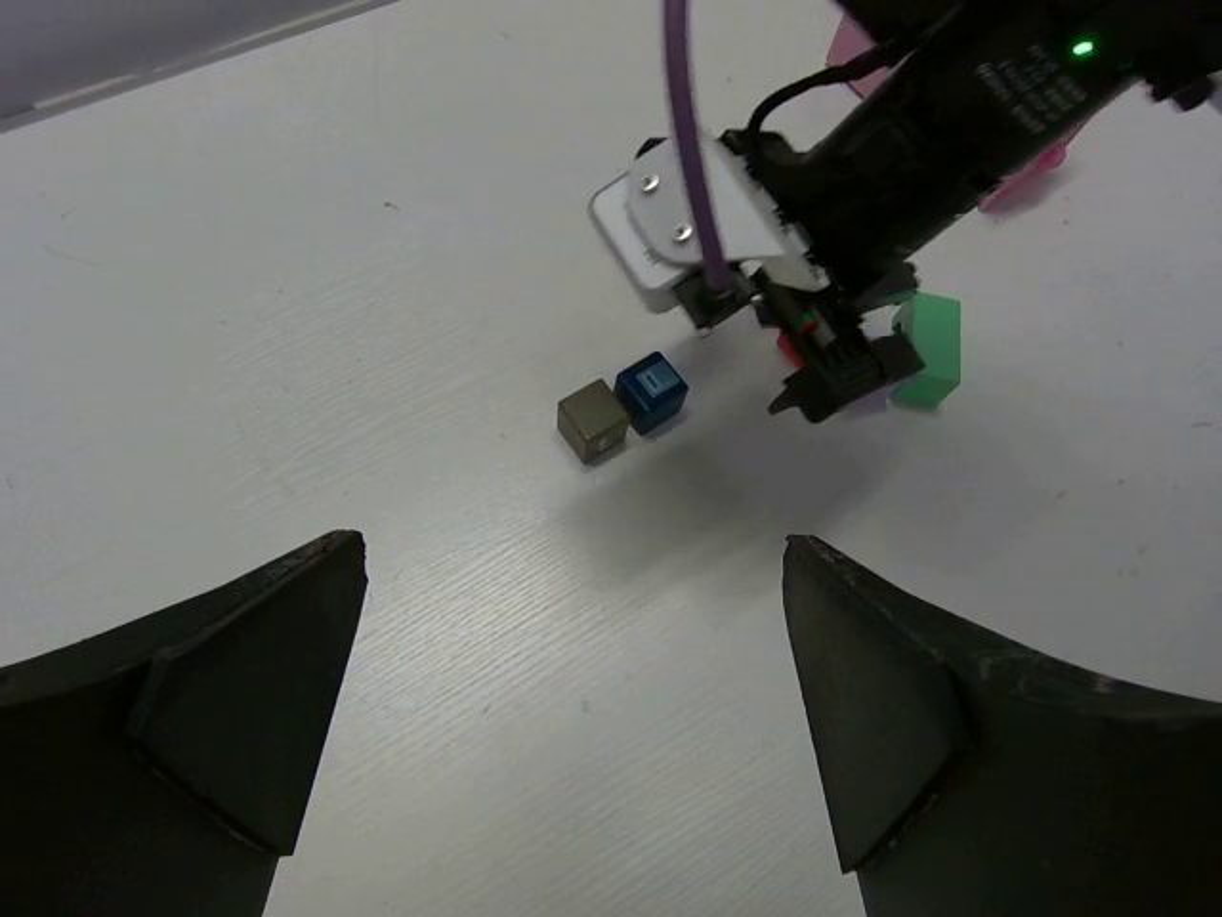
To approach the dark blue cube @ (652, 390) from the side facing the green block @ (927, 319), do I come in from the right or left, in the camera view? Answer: right
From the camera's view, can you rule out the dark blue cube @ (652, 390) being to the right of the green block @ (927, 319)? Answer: yes
